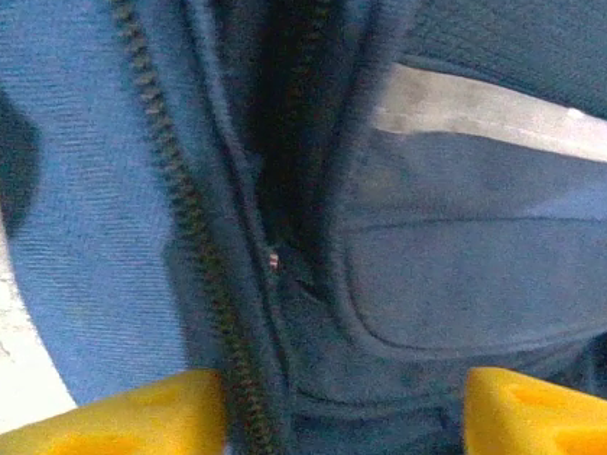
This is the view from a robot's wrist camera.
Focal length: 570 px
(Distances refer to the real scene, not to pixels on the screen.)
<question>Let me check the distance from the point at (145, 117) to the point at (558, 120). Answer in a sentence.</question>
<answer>The segment joining the point at (145, 117) and the point at (558, 120) has a length of 104 millimeters.</answer>
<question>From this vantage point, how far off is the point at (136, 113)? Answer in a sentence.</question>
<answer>The point at (136, 113) has a depth from the camera of 76 millimeters.</answer>
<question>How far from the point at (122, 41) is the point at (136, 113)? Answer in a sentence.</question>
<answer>Between the point at (136, 113) and the point at (122, 41), the distance is 10 millimeters.</answer>
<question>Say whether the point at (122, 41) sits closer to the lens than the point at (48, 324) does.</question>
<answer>yes</answer>
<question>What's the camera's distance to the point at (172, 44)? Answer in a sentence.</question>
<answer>The distance between the lens and the point at (172, 44) is 72 millimeters.</answer>
